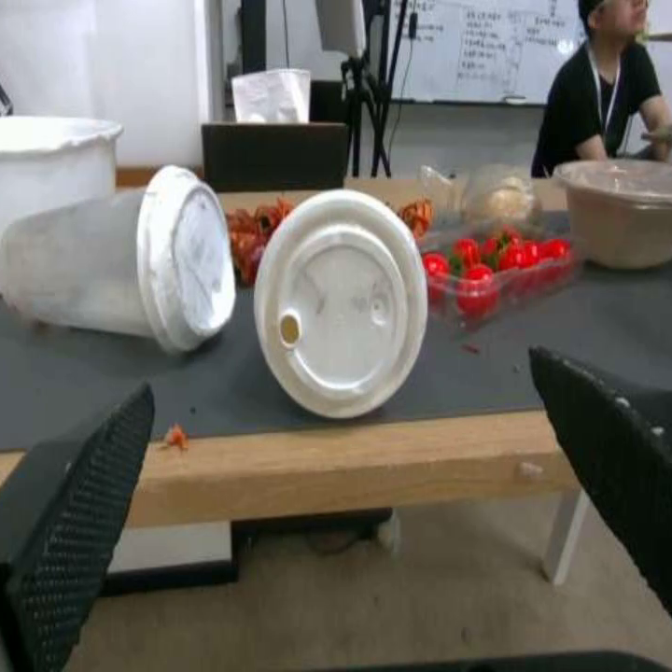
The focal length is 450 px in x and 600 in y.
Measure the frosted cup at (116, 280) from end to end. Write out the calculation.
True size: about 15.1 cm
Opposite edges: (24, 314), (229, 240)
Size in the image = sqrt((229 - 24)^2 + (314 - 240)^2) = 218 px
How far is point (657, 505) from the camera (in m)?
0.07
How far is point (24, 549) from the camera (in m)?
0.07
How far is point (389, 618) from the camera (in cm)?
106.5
